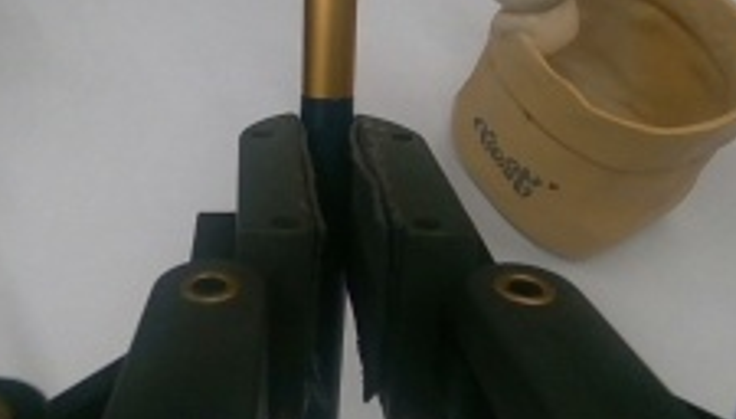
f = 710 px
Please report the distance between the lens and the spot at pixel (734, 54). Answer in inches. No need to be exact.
~9 in

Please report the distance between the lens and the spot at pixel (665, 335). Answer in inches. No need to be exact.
~10 in

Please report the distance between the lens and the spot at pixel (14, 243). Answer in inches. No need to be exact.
~10 in

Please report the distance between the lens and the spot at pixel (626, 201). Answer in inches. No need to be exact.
~9 in

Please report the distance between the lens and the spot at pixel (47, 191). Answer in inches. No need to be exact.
~11 in

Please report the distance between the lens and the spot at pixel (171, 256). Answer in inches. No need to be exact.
~10 in

